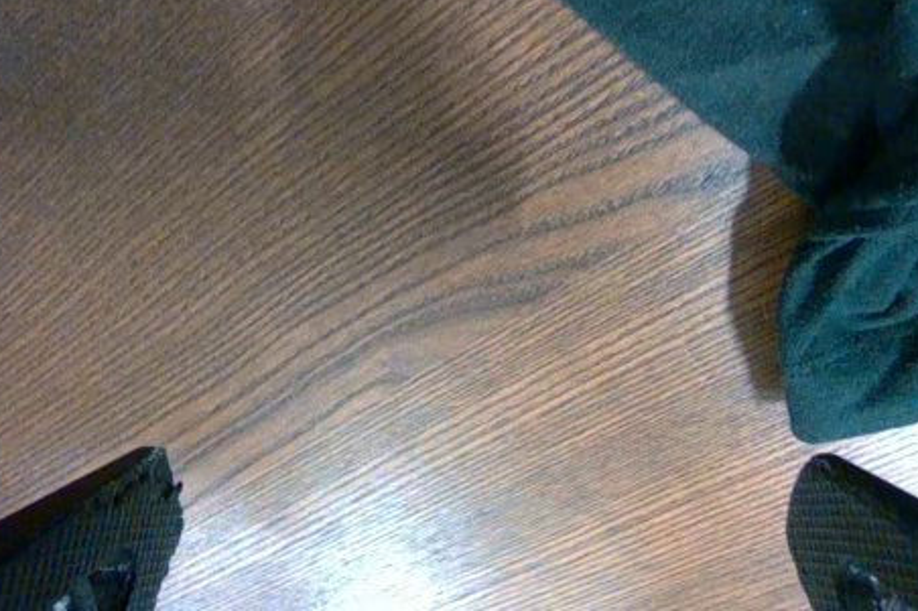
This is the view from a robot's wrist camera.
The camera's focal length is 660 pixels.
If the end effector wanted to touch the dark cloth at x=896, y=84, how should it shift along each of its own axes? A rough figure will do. 7 centimetres to the right, 5 centimetres up, 5 centimetres forward.
